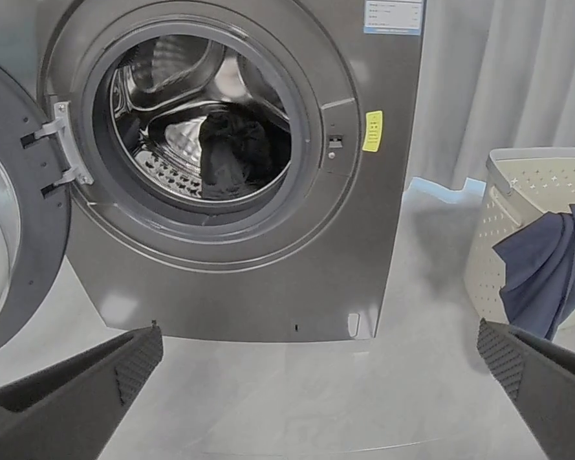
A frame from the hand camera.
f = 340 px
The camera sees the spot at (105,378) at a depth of 8 centimeters.
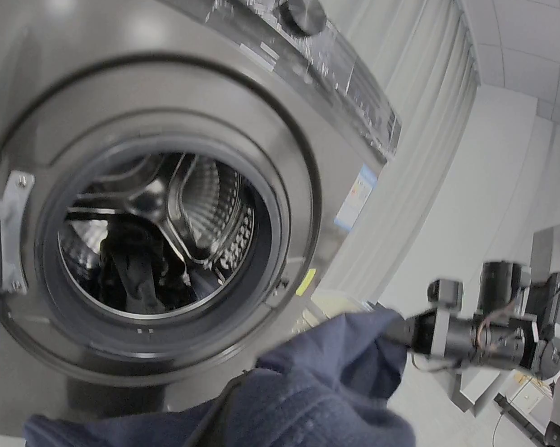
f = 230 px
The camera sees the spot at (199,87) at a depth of 21 centimeters.
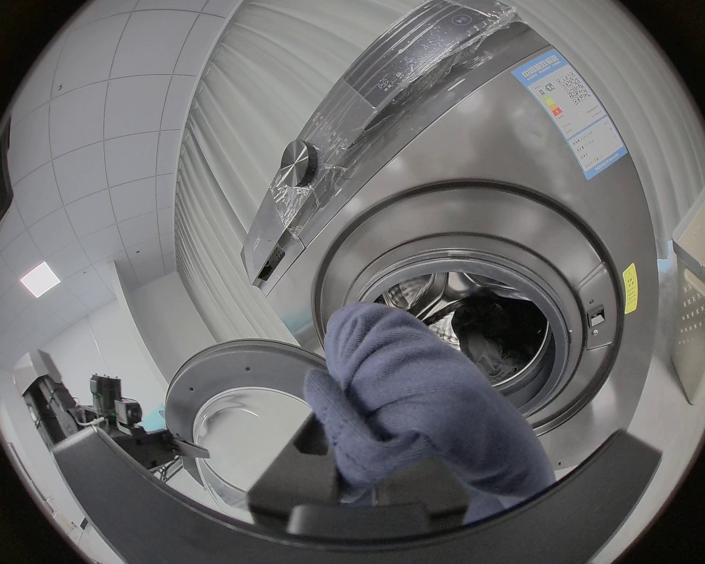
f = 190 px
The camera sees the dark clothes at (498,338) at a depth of 36 centimeters.
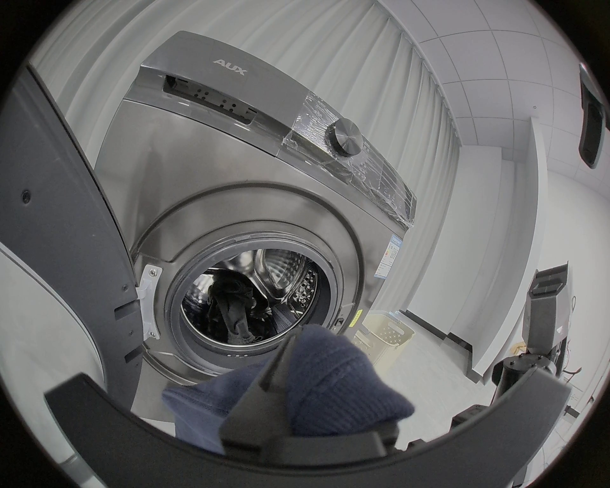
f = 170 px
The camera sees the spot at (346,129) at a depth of 21 centimeters.
